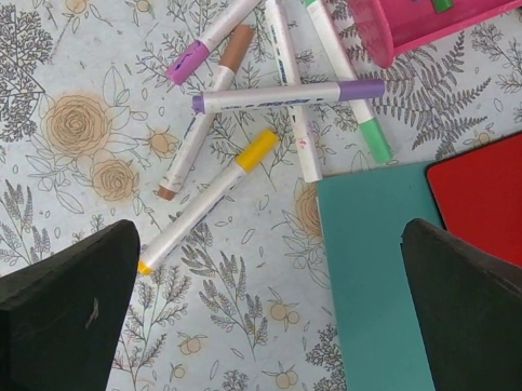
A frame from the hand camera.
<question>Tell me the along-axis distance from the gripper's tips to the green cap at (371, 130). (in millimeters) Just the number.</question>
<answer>141</answer>
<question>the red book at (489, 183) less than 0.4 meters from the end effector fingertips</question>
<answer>yes</answer>
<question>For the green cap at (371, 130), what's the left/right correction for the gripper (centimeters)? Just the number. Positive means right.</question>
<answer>6.7</answer>
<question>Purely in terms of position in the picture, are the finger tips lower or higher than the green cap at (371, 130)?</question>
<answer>lower</answer>
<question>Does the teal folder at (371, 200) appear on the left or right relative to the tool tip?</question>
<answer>right</answer>
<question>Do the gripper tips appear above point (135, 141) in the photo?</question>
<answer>no</answer>
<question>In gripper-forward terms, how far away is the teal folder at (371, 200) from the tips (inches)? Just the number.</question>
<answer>4.3</answer>
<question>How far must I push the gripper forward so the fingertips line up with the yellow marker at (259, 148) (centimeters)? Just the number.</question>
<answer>12.5</answer>
